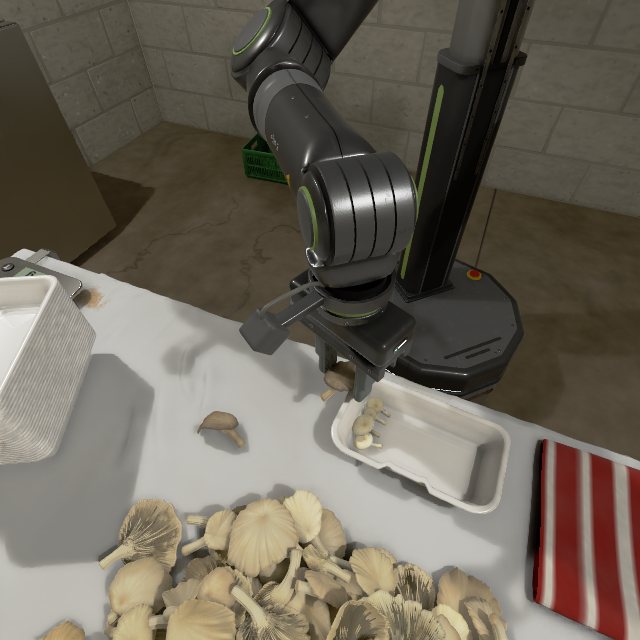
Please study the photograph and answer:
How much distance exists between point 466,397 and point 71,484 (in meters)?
1.041

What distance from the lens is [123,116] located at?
2429mm

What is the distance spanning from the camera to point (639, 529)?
1.233 ft

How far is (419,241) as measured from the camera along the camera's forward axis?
43.06 inches

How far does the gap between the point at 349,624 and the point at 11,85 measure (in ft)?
5.858

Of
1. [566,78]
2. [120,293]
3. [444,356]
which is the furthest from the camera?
[566,78]

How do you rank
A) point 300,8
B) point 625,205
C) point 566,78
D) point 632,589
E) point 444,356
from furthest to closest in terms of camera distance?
1. point 625,205
2. point 566,78
3. point 444,356
4. point 300,8
5. point 632,589

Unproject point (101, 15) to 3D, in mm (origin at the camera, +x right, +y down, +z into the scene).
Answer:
(-1190, -1658, 2121)

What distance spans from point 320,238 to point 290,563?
0.859ft

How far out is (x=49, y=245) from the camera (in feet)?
5.243

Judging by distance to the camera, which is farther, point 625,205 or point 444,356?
point 625,205

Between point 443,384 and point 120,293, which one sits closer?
point 120,293

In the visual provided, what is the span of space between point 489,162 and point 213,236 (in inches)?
58.71

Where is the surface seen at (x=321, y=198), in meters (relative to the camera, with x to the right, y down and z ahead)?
(0.001, -0.073, 0.233)

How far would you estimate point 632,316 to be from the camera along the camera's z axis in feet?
5.067

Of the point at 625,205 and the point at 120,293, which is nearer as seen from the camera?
the point at 120,293

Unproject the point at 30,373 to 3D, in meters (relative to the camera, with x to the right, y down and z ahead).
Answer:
(-0.281, 0.052, 0.378)

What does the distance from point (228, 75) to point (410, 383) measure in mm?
2463

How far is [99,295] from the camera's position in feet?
1.954

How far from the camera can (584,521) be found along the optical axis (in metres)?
0.380

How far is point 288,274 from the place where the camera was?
5.631 ft

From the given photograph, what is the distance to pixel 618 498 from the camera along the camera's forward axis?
39.2cm

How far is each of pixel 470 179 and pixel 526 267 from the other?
945 mm
